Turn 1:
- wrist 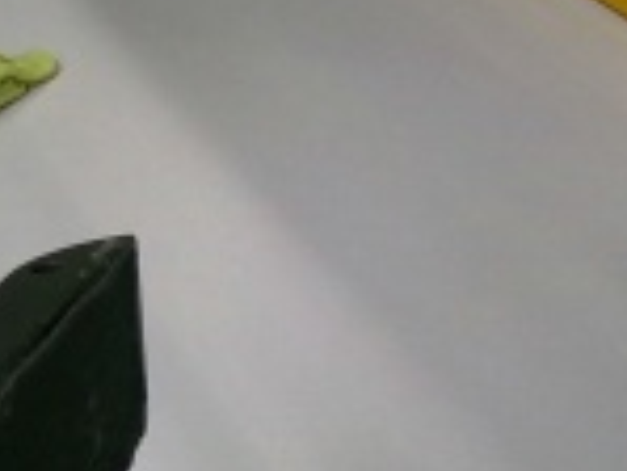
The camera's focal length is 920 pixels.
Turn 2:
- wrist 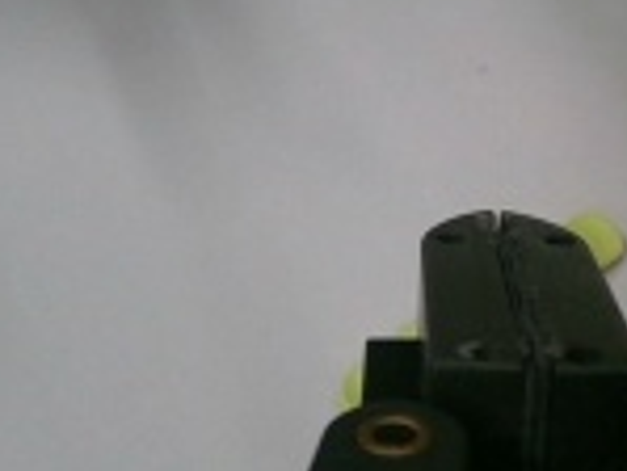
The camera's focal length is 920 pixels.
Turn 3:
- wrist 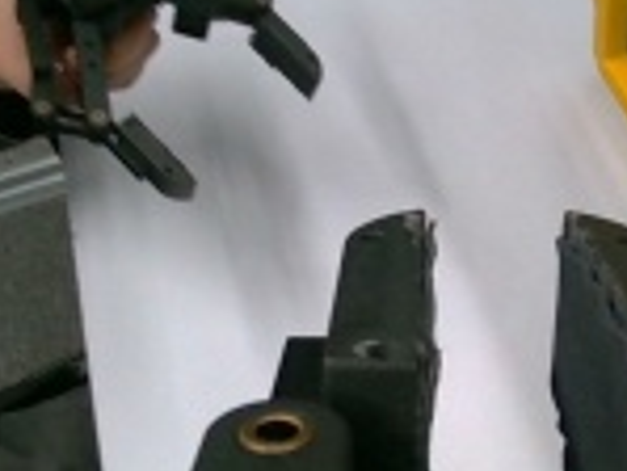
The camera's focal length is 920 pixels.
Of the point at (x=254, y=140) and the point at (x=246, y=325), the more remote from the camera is the point at (x=254, y=140).
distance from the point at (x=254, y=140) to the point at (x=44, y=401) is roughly 9.0 inches
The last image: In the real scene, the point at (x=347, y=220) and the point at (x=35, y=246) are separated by 40.0 inches, point to point.
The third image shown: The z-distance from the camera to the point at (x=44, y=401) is 24.3 inches.
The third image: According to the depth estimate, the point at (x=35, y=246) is 55.7 inches from the camera.
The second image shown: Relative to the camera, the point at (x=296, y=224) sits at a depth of 8.5 inches.
